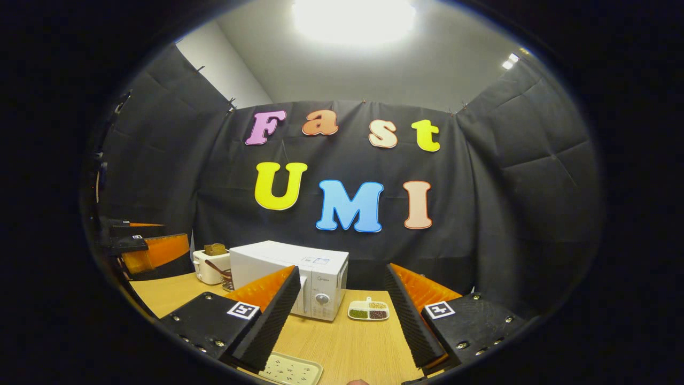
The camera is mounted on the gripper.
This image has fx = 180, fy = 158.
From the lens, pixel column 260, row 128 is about 1070 millimetres away.
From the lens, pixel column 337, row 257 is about 609 millimetres away.
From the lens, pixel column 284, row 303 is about 93 millimetres away.
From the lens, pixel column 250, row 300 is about 77 millimetres away.
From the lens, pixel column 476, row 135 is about 697 millimetres away.
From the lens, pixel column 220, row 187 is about 948 millimetres away.
